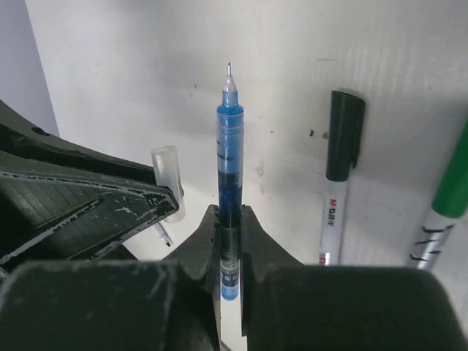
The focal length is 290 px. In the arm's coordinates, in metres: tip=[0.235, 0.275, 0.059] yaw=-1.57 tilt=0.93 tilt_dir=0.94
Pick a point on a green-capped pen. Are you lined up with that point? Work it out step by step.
Green-capped pen: pixel (449, 206)
Going straight down, the gripper lands at: (282, 188)
Gap right in the picture ≈ 0.083 m
Gap up in the picture ≈ 0.024 m (as if seen from straight overhead; perspective puts the point's pixel below the landing spot)
Picture right, in the arm's axes = (cos(yaw), sin(yaw)) = (cos(-1.57), sin(-1.57)) = (0.001, -1.000)
Picture up, in the arm's axes = (-sin(yaw), cos(yaw)) = (1.000, 0.001)
Move = gap right * picture right + gap up * picture up = 0.083 * (0.001, -1.000) + 0.024 * (1.000, 0.001) = (0.024, -0.083) m
New position = tip + move = (0.235, 0.275) + (0.024, -0.083) = (0.259, 0.192) m
Length of the move = sqrt(0.024^2 + (-0.083)^2) = 0.086 m
Lined up (within 0.02 m)? 0.086 >= 0.02, so no
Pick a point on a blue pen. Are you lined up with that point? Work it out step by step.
Blue pen: pixel (229, 111)
Going straight down, the gripper lands at: (282, 188)
Gap right in the picture ≈ 0.028 m (as if seen from straight overhead; perspective puts the point's pixel left of the landing spot)
Gap up in the picture ≈ 0.058 m
Picture right, in the arm's axes = (cos(yaw), sin(yaw)) = (cos(-1.57), sin(-1.57)) = (0.001, -1.000)
Picture up, in the arm's axes = (-sin(yaw), cos(yaw)) = (1.000, 0.001)
Move = gap right * picture right + gap up * picture up = 0.028 * (0.001, -1.000) + 0.058 * (1.000, 0.001) = (0.058, -0.028) m
New position = tip + move = (0.235, 0.275) + (0.058, -0.028) = (0.293, 0.247) m
Length of the move = sqrt(0.058^2 + (-0.028)^2) = 0.064 m
Lined up (within 0.02 m)? 0.064 >= 0.02, so no
